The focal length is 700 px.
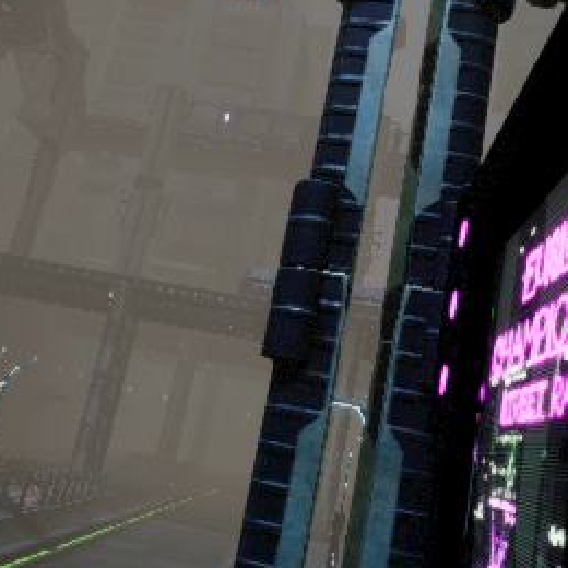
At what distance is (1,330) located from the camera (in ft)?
177

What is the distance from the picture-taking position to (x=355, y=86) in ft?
17.2

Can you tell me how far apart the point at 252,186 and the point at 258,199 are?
1.60 meters

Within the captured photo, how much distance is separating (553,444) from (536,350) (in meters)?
0.34

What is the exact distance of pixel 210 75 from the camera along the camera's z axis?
2788 inches

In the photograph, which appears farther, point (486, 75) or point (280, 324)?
point (486, 75)

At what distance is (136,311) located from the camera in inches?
1617

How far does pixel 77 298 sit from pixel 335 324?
38550 mm

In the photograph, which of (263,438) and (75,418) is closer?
(263,438)

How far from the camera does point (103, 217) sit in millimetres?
71899

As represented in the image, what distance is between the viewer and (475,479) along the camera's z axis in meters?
2.42

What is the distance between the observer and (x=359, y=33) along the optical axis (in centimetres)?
534

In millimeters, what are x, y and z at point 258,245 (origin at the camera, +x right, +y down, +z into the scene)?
(-2444, -3880, 68265)

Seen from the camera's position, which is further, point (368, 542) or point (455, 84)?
point (455, 84)

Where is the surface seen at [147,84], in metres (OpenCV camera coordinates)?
(-14.96, -22.07, 75.77)

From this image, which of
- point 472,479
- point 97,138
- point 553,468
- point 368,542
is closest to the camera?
point 553,468

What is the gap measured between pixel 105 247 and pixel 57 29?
83.5ft

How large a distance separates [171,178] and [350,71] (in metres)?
61.7

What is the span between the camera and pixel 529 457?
1.81 metres

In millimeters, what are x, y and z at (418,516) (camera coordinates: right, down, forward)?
(860, 1478, 4542)

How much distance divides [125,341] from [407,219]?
124ft

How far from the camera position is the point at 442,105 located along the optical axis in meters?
5.15

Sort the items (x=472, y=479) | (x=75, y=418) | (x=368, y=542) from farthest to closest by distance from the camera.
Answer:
(x=75, y=418), (x=368, y=542), (x=472, y=479)
